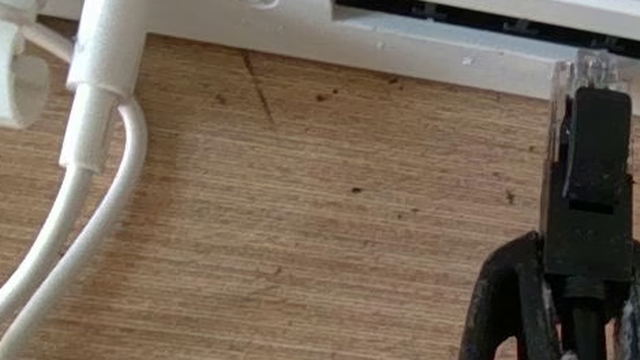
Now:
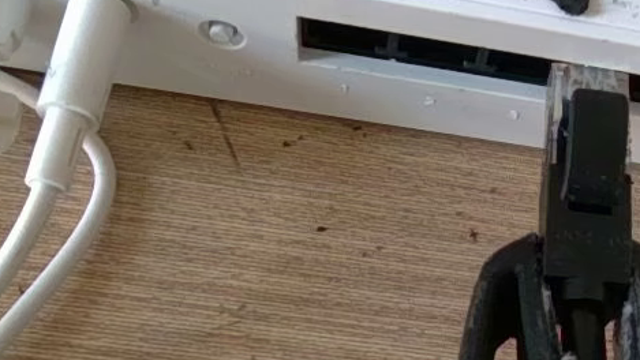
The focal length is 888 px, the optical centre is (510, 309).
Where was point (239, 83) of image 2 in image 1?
[271, 38]
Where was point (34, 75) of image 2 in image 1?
[64, 25]
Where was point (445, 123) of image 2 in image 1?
[483, 81]
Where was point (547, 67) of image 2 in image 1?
[589, 38]
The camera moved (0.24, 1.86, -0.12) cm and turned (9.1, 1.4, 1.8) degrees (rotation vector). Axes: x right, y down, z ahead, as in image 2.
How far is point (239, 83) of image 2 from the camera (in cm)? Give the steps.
Same point in image 1: (271, 38)
Lens distortion: small
Corrected for the turn = (271, 38) rotated by (-9.1, -1.4, -1.8) degrees = (250, 193)
Disparity in y = 193 − 83 = 110 px
Pixels from centre = 193 − 309 = -116 px
Depth = (focal length × move down − pixels from centre × move ahead) ÷ disparity = (888 × 1.86 − (-116) × (-0.12)) ÷ 110 = (1651.68 − 13.92) ÷ 110 = 1637.76 ÷ 110 = 14.9 cm
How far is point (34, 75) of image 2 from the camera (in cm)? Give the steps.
Same point in image 1: (64, 25)
Lens distortion: small
Corrected for the turn = (64, 25) rotated by (-9.1, -1.4, -1.8) degrees = (47, 186)
Disparity in y = 186 − 75 = 111 px
Pixels from centre = 186 − 309 = -123 px
Depth = (focal length × move down − pixels from centre × move ahead) ÷ disparity = (888 × 1.86 − (-123) × (-0.12)) ÷ 111 = (1651.68 − 14.76) ÷ 111 = 1636.92 ÷ 111 = 14.7 cm
